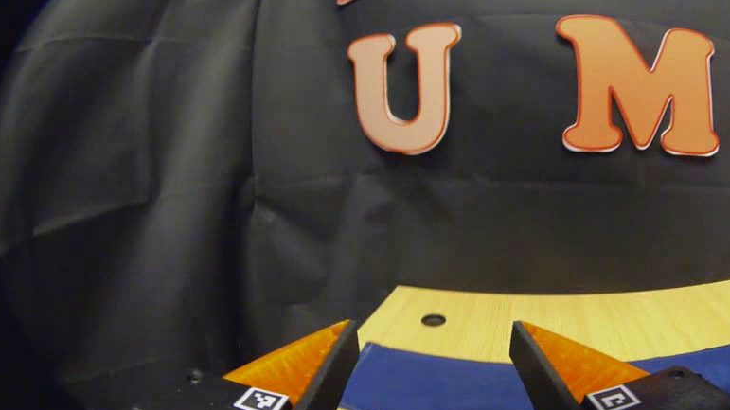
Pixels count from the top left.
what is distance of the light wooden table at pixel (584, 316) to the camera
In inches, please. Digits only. 20.7
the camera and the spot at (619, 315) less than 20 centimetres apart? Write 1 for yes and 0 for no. 0
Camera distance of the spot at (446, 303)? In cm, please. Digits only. 71.1
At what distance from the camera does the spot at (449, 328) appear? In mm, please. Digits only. 601
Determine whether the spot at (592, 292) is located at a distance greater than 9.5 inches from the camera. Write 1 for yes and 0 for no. 1
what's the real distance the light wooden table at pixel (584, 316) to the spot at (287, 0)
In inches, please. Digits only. 48.4
